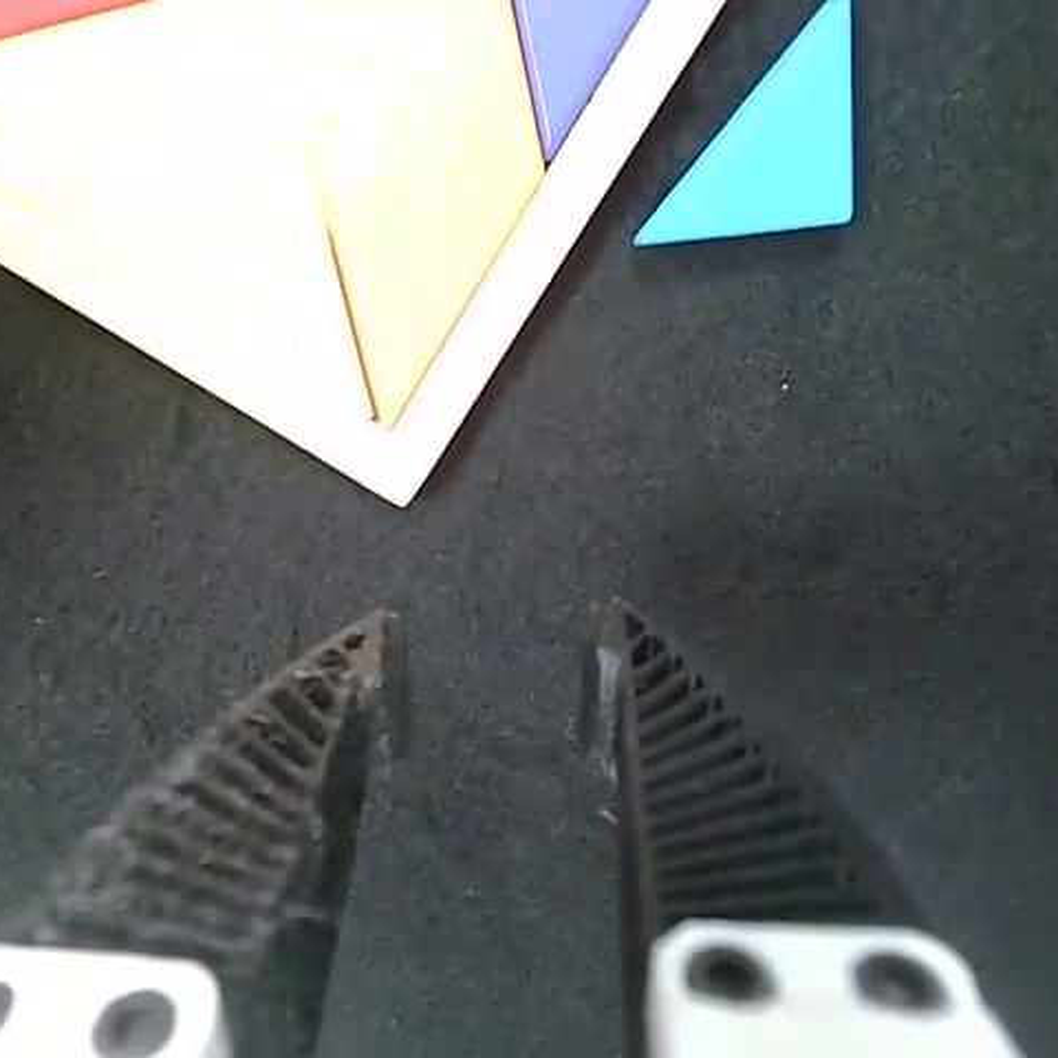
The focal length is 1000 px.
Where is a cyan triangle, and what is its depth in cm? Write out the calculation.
Position in the image: (772, 150)
Opposite edges: (733, 113), (854, 212)
Apparent size = sqrt((854 - 733)^2 + (212 - 113)^2) = 156 px
Physical size ≈ 2.5 cm
Distance = focal length * physical size / apparent size = 1000 * 2.5 / 156 = 16.0 cm
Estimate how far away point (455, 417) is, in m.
0.17
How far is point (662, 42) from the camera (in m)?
0.16
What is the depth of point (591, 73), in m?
0.16
